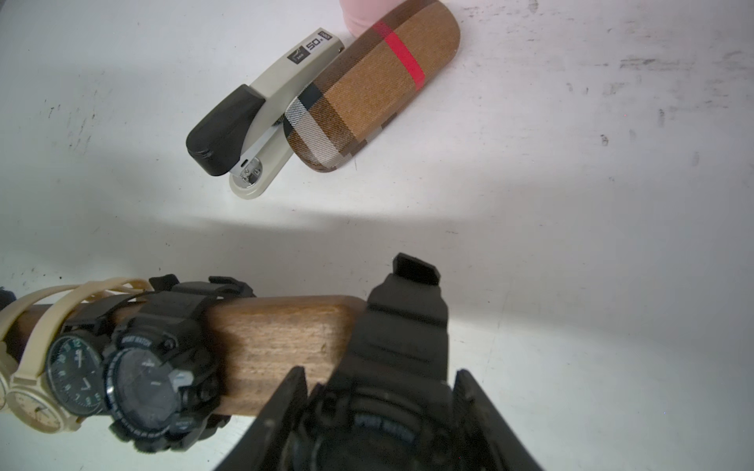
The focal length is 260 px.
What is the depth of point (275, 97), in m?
0.201
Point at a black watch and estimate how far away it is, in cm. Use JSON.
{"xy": [161, 365], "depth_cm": 11.1}
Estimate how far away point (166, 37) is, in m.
0.313
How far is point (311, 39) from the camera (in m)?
0.218
